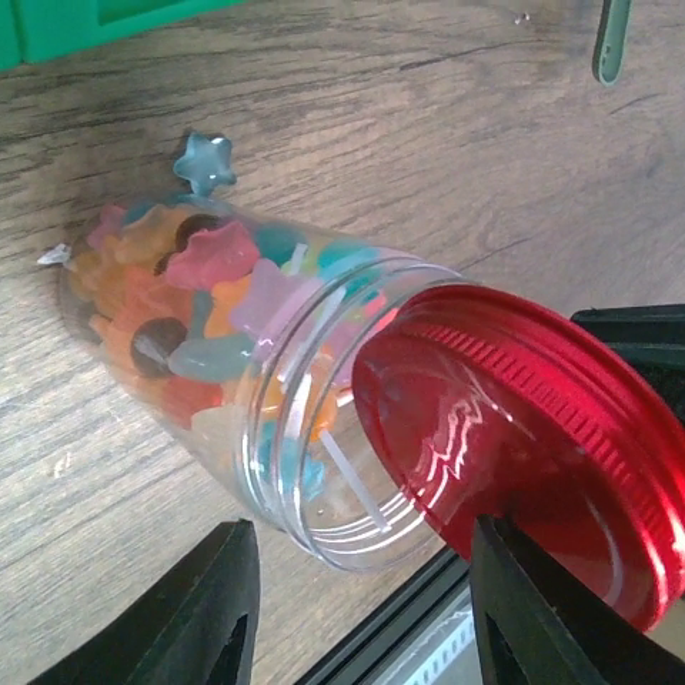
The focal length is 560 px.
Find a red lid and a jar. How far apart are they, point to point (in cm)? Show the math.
Red lid: pixel (497, 410), depth ≈ 8.4 cm
Jar: pixel (380, 400), depth ≈ 10.4 cm
Offset in the image plane ≈ 1.7 cm
Depth offset = 10.4 - 8.4 = 2.0 cm
Straight-line distance = sqrt(offset in the image plane^2 + depth offset^2) = sqrt(1.7^2 + 2.0^2) = 2.6 cm
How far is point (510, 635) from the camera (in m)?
0.073
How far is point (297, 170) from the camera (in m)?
0.212
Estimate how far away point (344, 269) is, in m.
0.111
